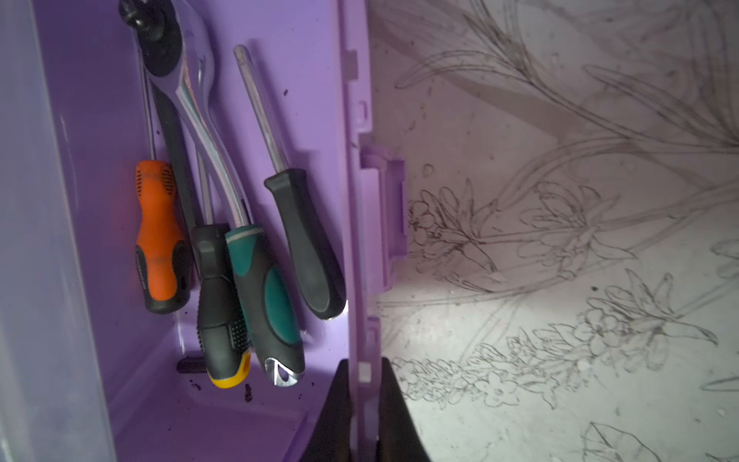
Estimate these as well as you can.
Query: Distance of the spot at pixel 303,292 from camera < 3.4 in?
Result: no
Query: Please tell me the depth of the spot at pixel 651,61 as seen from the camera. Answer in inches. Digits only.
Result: 4.3
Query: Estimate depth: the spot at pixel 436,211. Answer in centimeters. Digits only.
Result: 13.5
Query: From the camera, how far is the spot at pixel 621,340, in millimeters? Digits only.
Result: 127
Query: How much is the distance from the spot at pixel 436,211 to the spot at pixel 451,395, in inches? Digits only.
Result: 3.9
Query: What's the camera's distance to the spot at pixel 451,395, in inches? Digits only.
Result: 5.8
